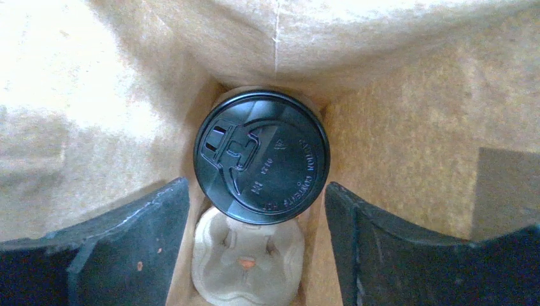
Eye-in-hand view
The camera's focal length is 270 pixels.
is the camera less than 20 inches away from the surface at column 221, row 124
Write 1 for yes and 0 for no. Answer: 1
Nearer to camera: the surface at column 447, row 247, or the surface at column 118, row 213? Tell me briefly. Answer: The surface at column 447, row 247.
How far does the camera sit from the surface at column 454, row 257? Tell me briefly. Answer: Maybe 1.8 inches.
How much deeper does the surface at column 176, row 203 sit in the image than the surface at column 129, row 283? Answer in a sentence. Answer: It's 1.6 inches farther away.
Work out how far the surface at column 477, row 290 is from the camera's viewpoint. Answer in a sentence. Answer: I'd estimate 1.7 inches.
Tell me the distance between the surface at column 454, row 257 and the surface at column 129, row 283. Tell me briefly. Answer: About 3.5 inches.
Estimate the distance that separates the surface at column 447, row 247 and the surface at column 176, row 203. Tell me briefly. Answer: 4.3 inches or so.
